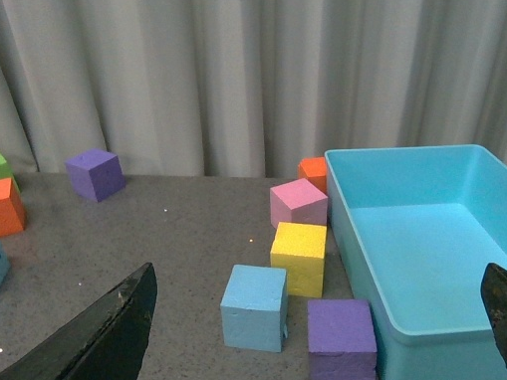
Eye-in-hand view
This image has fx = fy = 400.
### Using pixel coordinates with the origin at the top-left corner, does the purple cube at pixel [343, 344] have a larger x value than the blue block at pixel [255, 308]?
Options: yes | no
yes

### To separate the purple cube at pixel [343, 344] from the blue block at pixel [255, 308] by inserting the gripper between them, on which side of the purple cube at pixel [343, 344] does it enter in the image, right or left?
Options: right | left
left

